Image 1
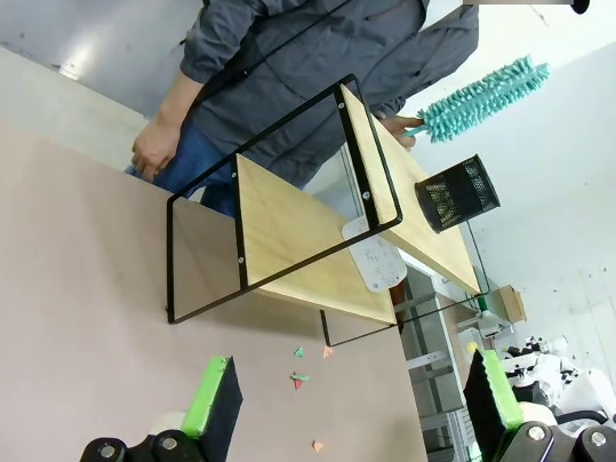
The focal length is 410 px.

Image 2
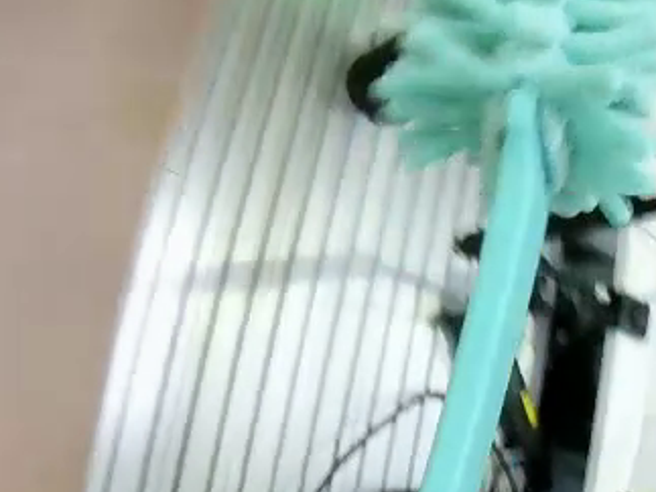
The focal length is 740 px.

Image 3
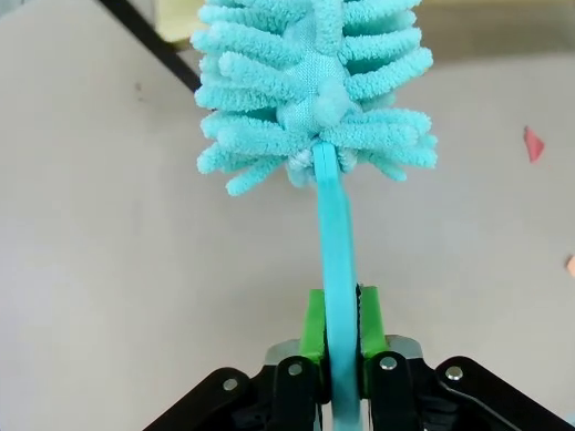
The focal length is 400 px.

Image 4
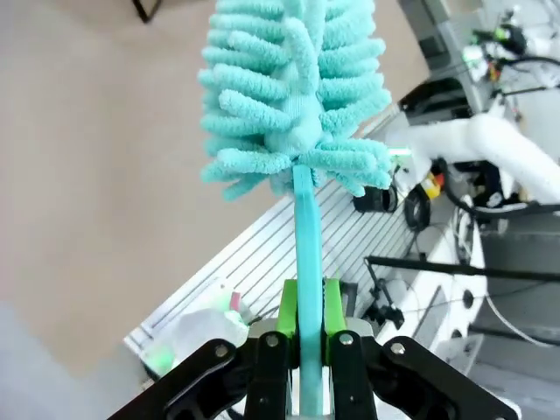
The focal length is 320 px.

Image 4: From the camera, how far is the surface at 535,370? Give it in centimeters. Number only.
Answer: 175
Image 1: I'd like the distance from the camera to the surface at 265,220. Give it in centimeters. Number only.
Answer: 56
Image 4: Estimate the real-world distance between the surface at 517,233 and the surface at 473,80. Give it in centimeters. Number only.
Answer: 231
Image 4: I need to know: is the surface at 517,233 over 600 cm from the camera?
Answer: No
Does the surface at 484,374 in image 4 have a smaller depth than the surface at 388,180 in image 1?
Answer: No
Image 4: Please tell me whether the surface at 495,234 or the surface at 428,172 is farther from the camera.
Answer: surface at 495,234
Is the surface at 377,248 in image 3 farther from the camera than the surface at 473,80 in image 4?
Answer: No
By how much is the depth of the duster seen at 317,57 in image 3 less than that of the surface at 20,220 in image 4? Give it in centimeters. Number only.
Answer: 20
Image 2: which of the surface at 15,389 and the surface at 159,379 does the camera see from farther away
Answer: surface at 159,379
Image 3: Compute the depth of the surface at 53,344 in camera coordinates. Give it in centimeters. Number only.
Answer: 36
